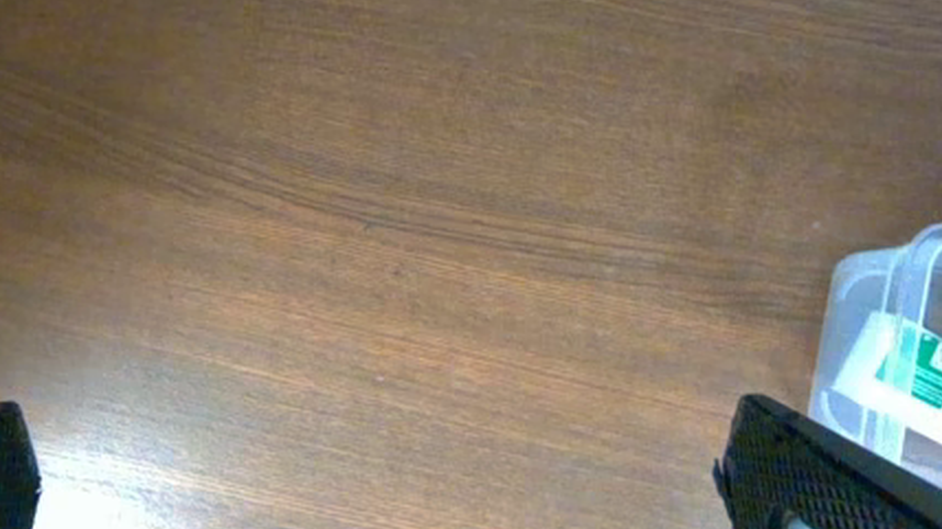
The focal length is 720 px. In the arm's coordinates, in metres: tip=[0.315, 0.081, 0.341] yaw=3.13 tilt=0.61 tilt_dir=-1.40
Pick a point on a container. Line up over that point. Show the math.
Container: at (903, 297)
Where the gripper would land: (456, 322)
Error right in the image ~ 0.214 m
Error up in the image ~ 0.018 m
Image right, in the arm's axes = (cos(yaw), sin(yaw)) = (cos(3.13), sin(3.13)) = (-1.000, 0.012)
Image up, in the arm's axes = (-sin(yaw), cos(yaw)) = (-0.012, -1.000)
Move = error right * image right + error up * image up = 0.214 * (-1.000, 0.012) + 0.018 * (-0.012, -1.000) = (-0.214, -0.015) m
New position = tip + move = (0.315, 0.081) + (-0.214, -0.015) = (0.101, 0.066) m
Distance to move = sqrt((-0.214)**2 + (-0.015)**2) = 0.215 m
Lined up already (within 0.02 m)? 0.215 >= 0.02, so no
